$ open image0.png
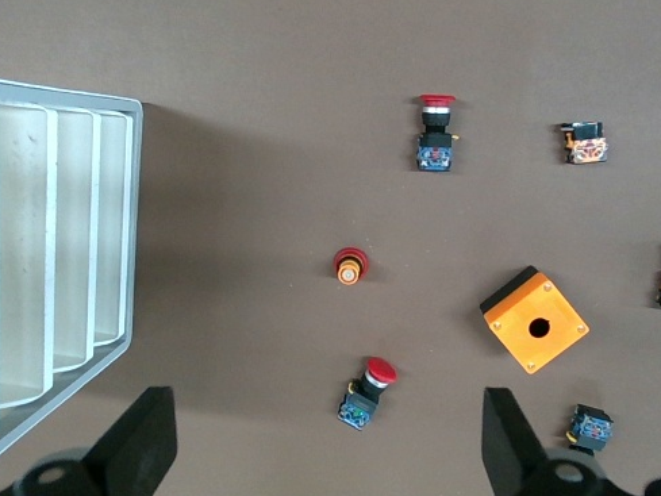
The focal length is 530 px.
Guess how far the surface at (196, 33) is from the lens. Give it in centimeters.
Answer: Roughly 55.6 cm from the viewpoint.
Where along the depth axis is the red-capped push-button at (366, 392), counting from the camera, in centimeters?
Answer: Approximately 60.0 cm.
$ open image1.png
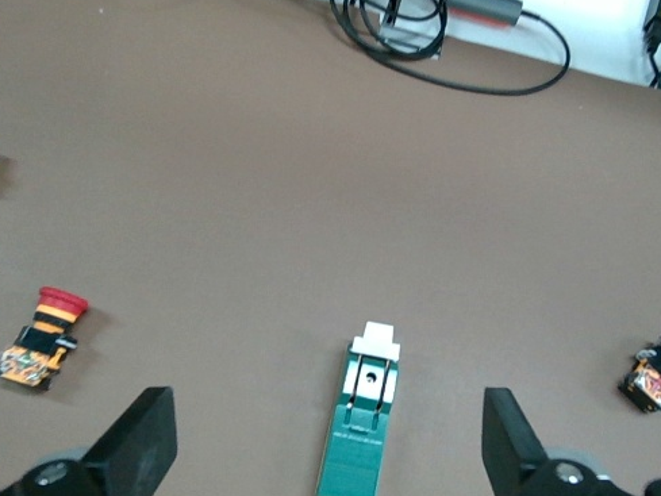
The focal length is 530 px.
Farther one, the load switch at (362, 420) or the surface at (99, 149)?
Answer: The surface at (99, 149) is the farther one.
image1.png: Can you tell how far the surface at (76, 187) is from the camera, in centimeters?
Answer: About 50.9 cm from the camera.
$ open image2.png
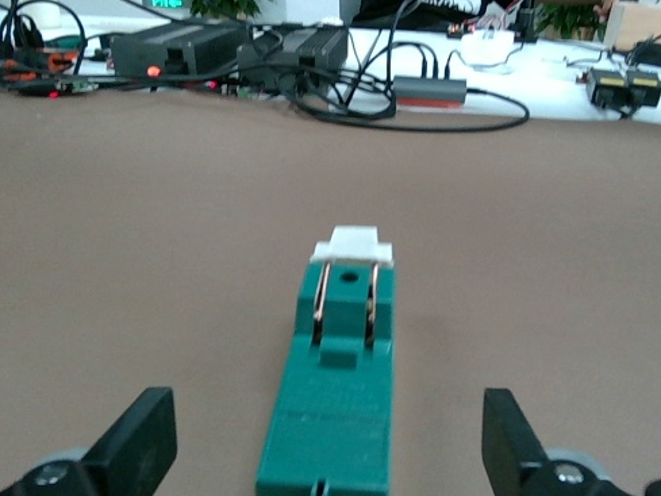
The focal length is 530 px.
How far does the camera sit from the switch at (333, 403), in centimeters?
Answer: Estimated at 19.4 cm.
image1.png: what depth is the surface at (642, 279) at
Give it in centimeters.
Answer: Close to 50.9 cm.
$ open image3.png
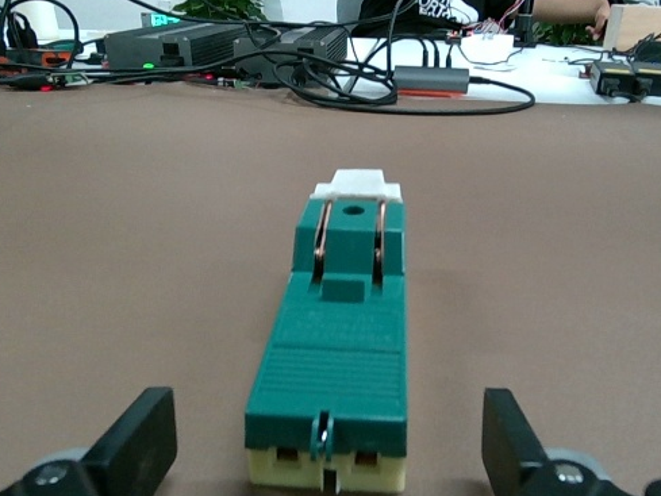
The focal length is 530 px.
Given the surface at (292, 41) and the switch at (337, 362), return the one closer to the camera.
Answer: Looks like the switch at (337, 362).
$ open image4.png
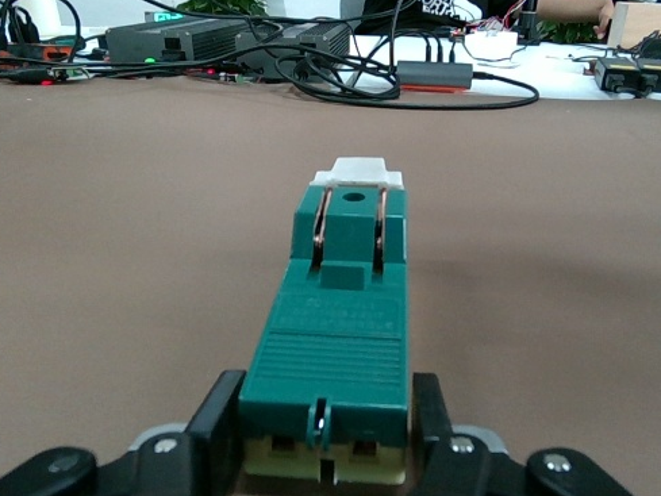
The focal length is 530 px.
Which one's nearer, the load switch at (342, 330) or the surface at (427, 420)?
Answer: The surface at (427, 420) is closer.
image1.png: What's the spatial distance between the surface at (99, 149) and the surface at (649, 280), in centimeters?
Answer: approx 56.6 cm
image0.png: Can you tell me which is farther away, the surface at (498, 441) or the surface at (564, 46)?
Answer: I'd go with the surface at (564, 46).
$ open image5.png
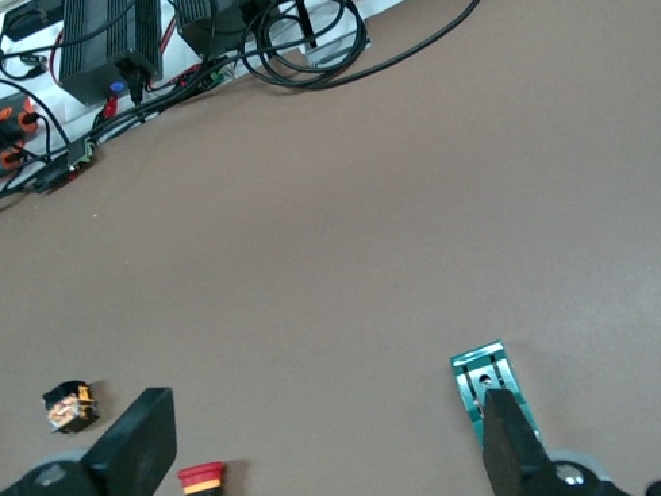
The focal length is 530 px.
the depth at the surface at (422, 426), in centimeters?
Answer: Around 42.5 cm.
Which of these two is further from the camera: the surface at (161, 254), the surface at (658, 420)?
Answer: The surface at (161, 254) is farther.
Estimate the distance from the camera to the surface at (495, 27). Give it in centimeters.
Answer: Close to 52.8 cm.
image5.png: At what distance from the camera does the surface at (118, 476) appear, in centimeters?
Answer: 12.3 cm or so.
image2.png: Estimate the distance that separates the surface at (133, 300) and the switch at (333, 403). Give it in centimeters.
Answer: About 15.6 cm, straight-line.
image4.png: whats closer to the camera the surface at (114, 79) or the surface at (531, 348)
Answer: I'd say the surface at (531, 348).
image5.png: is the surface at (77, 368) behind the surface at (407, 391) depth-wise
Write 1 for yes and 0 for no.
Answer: 1
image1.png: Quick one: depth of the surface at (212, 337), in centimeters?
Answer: About 46.1 cm from the camera.
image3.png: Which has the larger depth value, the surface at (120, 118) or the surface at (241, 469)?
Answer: Farther: the surface at (120, 118)
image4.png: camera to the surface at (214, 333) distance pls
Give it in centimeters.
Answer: The surface at (214, 333) sits about 20.8 cm away.
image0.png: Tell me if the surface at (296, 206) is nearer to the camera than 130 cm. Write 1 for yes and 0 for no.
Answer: 1
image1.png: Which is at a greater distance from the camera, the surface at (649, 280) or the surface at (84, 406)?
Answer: The surface at (649, 280), I'd say.
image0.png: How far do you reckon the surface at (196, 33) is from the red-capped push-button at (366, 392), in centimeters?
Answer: About 43.5 cm, straight-line.
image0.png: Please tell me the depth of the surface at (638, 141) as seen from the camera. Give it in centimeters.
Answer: That's 53.0 cm.
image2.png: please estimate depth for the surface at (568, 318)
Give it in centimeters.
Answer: Roughly 28.2 cm from the viewpoint.
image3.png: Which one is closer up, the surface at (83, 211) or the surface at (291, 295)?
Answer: The closer one is the surface at (291, 295).
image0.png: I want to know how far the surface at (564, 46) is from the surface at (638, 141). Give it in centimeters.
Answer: About 13.0 cm apart.
